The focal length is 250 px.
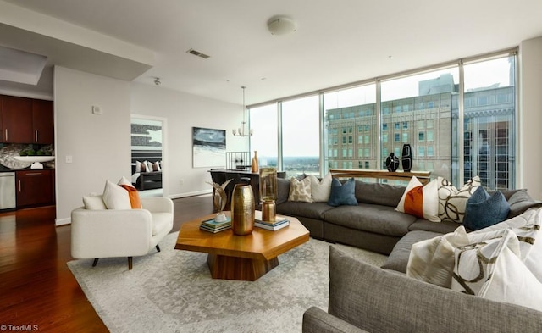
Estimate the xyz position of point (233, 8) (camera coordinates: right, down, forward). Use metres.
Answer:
(-0.44, -1.84, 2.90)

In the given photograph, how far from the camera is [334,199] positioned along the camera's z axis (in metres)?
3.35

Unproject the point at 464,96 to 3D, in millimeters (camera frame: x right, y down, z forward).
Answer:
(3490, -1268, 4465)

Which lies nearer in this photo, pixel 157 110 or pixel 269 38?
pixel 269 38

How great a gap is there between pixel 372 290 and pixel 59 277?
2906 millimetres

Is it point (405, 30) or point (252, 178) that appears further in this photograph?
point (252, 178)

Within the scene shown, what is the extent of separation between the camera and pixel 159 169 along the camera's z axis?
8.99 m

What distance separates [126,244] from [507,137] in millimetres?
5728

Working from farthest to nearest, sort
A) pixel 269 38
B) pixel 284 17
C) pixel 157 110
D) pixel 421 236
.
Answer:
pixel 157 110 > pixel 269 38 > pixel 284 17 > pixel 421 236

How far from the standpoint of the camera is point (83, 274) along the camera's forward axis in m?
2.34

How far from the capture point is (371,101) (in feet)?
18.3

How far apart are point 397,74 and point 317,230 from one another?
3905 mm

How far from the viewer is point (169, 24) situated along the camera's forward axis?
3.21m

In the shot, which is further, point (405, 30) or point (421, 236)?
point (405, 30)

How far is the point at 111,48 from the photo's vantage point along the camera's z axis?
3.57m

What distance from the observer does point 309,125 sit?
266 inches

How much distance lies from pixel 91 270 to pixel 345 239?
107 inches

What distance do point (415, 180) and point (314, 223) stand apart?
131 cm

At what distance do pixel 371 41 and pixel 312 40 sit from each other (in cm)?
92

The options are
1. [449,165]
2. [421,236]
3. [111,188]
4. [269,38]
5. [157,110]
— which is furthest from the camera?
[157,110]

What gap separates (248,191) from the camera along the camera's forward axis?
7.16ft

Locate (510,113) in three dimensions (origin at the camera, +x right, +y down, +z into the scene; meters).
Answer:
(3.97, -0.87, 4.11)

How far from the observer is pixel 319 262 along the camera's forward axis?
8.30 ft
